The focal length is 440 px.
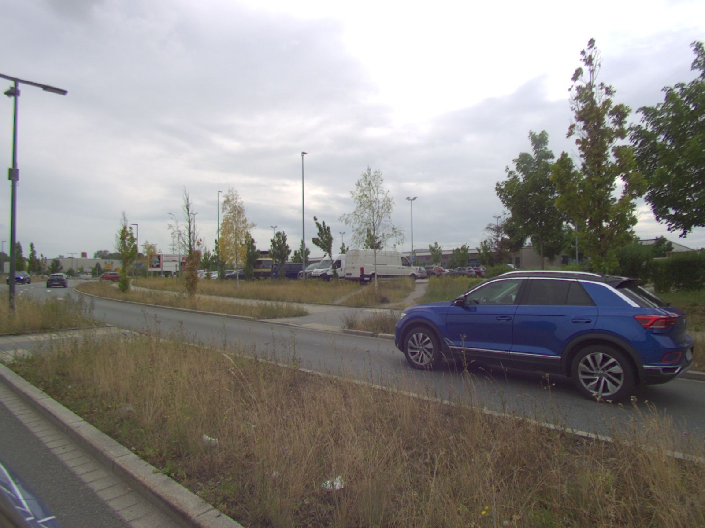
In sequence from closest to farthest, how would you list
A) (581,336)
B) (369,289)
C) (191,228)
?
1. (581,336)
2. (191,228)
3. (369,289)

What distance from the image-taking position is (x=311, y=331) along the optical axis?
1227cm

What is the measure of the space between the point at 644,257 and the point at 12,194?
2262 cm

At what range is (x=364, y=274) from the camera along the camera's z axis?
3161 centimetres

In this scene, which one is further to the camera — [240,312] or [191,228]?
[191,228]

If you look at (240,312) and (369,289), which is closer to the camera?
(240,312)

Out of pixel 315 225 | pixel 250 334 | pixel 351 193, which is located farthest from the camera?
pixel 315 225

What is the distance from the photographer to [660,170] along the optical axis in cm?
1378

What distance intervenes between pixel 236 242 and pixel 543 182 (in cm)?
2133

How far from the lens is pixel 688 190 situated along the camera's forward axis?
12678 mm

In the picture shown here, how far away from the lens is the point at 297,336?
1104 cm

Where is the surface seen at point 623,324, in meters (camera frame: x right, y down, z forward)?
(3.14, 0.68, 5.05)

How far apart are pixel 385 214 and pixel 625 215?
14975 millimetres

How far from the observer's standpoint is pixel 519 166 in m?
16.2

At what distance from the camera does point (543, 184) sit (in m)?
15.5

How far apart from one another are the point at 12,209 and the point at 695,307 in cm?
1612

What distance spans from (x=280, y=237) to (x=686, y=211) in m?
30.8

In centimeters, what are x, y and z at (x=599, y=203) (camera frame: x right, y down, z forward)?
(499, -119, 879)

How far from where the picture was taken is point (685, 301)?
4747mm

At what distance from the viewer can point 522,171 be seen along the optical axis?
1626 centimetres

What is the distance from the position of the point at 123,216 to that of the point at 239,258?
7.88 meters

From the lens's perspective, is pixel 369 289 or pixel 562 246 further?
pixel 562 246

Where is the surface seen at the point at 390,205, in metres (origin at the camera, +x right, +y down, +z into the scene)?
(1.94, -2.92, 22.52)
